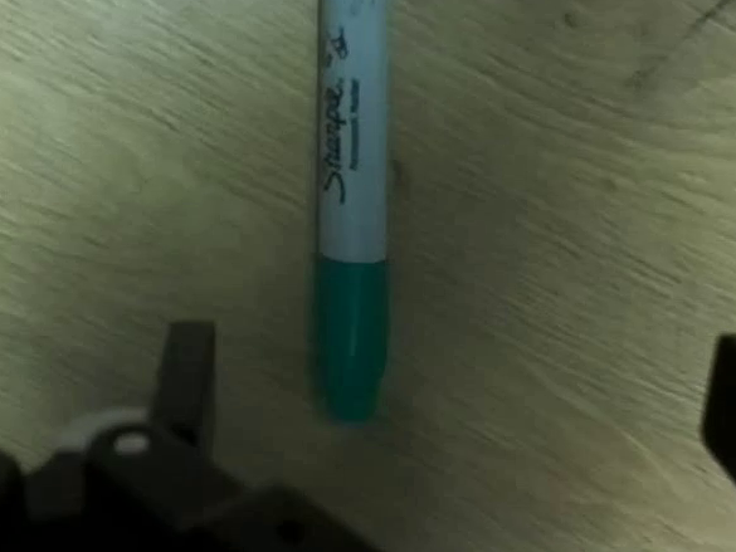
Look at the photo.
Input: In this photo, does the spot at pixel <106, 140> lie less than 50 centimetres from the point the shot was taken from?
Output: Yes.
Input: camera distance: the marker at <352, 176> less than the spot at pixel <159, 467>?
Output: No.
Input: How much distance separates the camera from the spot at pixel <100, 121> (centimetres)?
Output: The camera is 25.1 centimetres from the spot at pixel <100, 121>.
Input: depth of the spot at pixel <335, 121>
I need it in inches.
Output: About 10.0 inches from the camera.
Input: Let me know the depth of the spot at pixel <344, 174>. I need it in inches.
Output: Depth: 10.1 inches.
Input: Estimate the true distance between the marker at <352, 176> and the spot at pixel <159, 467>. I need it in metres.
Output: The distance is about 0.156 metres.
